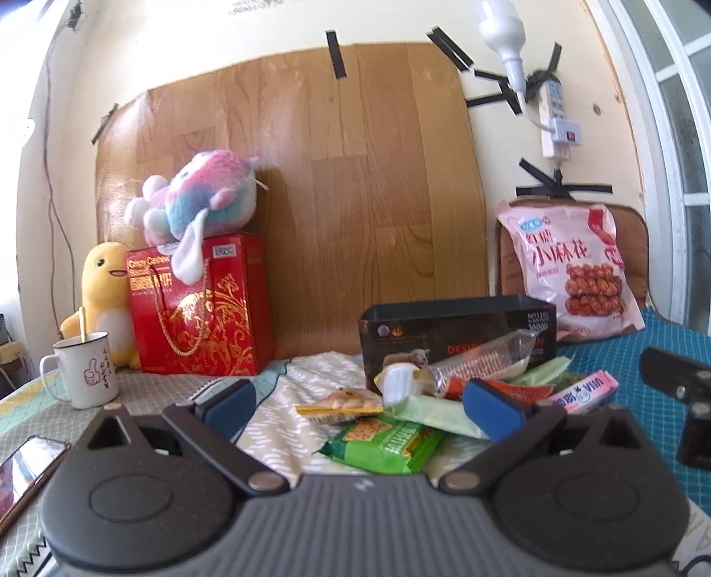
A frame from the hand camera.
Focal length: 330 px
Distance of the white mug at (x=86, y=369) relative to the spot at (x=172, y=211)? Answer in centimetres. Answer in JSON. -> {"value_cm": 23.3}
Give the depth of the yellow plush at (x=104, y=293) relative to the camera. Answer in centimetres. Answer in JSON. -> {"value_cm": 39.5}
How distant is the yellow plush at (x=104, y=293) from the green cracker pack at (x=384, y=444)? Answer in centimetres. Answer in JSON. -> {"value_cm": 46.8}
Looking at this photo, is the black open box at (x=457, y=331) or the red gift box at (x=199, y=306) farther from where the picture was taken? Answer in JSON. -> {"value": "red gift box"}
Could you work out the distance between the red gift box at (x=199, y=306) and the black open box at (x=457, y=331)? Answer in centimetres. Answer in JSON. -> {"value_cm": 33.8}
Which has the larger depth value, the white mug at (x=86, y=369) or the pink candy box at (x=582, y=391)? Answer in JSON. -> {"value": "white mug"}
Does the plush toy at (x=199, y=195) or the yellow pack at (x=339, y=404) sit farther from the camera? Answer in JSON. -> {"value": "plush toy"}
